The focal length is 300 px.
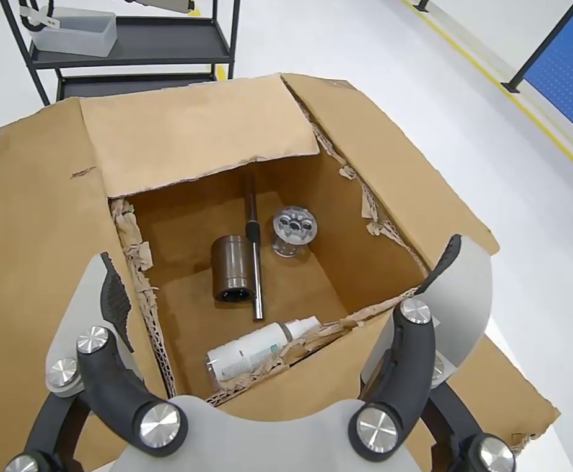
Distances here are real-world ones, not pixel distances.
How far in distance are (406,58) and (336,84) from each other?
7.936ft

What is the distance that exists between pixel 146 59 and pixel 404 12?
2920mm

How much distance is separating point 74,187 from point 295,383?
233 millimetres

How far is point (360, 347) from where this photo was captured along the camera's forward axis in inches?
8.96

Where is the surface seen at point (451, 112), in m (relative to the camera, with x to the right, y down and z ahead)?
(1.139, -0.853, 2.031)

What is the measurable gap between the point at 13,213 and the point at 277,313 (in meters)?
0.28

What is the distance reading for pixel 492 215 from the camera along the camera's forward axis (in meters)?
1.56

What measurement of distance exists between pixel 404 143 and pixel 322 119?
10.7 cm

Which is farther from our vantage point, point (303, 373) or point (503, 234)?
point (503, 234)

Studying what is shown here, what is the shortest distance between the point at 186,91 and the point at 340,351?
30.2cm

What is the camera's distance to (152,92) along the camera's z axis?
307mm

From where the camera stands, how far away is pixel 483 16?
2512 millimetres

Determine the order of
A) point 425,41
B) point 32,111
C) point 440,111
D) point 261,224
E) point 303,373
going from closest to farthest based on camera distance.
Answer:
point 303,373 → point 261,224 → point 32,111 → point 440,111 → point 425,41

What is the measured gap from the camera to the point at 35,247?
21.6 centimetres

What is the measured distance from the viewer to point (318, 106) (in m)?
0.35

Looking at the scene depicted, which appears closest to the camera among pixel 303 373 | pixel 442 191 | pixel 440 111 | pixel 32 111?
pixel 303 373

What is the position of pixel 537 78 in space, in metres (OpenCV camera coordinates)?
(2.034, -1.274, 2.277)

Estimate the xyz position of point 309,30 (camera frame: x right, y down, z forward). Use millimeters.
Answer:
(156, -1558, 2190)

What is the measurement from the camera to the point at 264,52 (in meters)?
1.87

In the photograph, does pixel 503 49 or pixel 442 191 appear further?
pixel 503 49

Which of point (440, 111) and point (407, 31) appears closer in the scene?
point (440, 111)

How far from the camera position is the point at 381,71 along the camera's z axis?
210.6 cm

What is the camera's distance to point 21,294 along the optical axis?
0.20m
